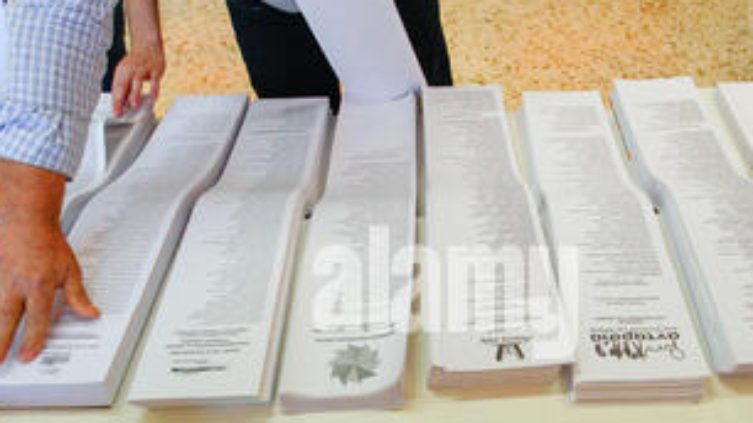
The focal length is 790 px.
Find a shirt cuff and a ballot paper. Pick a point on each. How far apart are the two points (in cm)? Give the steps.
Shirt cuff: pixel (33, 136), depth ≈ 97.3 cm
Ballot paper: pixel (126, 259), depth ≈ 100.4 cm
Difference across the image ≈ 18.0 cm
Depth difference = 100.4 − 97.3 = 3.1 cm
Distance = √(difference across the image² + depth difference²) = √(18.0² + 3.1²) = 18.3 cm
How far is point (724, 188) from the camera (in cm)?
108.5
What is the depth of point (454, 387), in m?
0.910
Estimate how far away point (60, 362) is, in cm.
88.8
